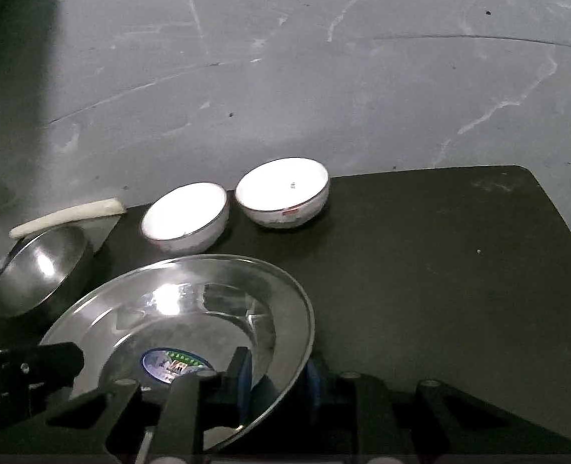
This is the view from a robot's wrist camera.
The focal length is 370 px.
(1) Which object has the greater depth, the point at 545,314 or the point at 38,254?
Solution: point at 38,254
(2) The point at 40,315 to the point at 38,254, how far? Answer in meters. A rough figure will do.
Solution: 0.10
(3) How much distance separates the camera from the point at 40,315? Answer in meters. A rough figure will do.
Solution: 0.25
(4) Work out whether the point at 97,208 or the point at 468,290 is the more distant one.
Solution: point at 97,208
(5) What is the distance between the camera and the point at 478,73? Answer in meters. A rough figure will do.
Solution: 0.28
(6) Tell me the distance between the camera and the point at 106,3. Answer in meters. A rough figure will do.
Solution: 0.27
